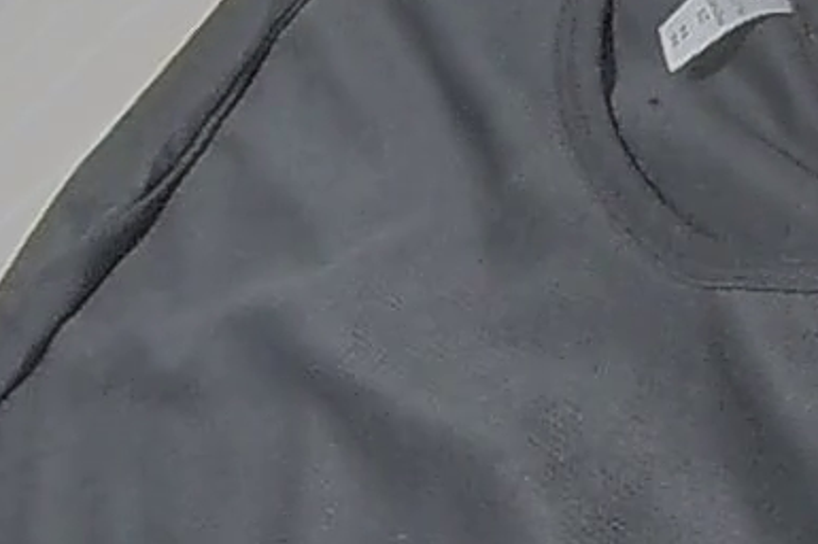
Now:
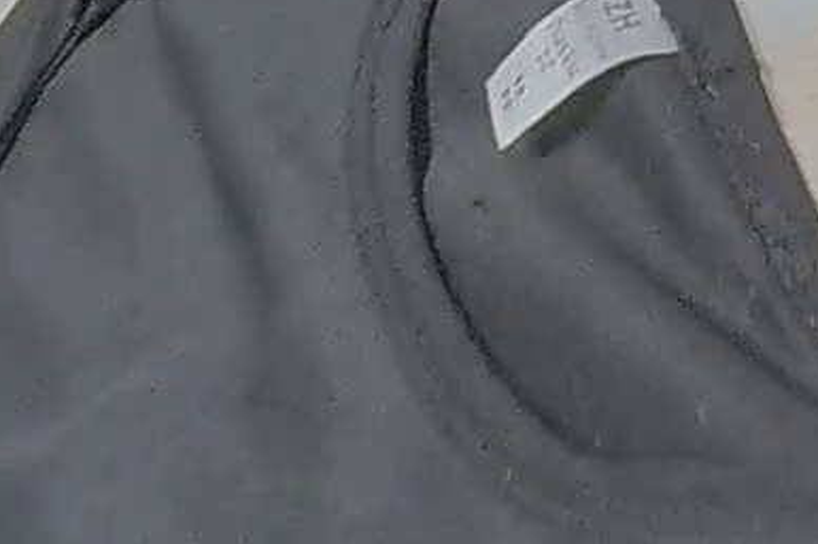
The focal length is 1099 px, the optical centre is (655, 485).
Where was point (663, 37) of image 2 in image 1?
[782, 2]
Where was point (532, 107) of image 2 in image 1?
[692, 45]
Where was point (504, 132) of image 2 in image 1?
[673, 61]
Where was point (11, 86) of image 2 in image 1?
[253, 27]
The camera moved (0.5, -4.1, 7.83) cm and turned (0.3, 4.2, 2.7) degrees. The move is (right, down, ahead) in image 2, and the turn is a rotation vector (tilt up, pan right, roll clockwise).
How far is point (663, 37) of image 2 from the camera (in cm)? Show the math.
Match in image 1: (782, 2)
Lens distortion: too large to triangulate
Estimated depth ≈ 15.9 cm
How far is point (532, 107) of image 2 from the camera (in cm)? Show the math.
Match in image 1: (692, 45)
Lens distortion: too large to triangulate
Estimated depth ≈ 16.1 cm
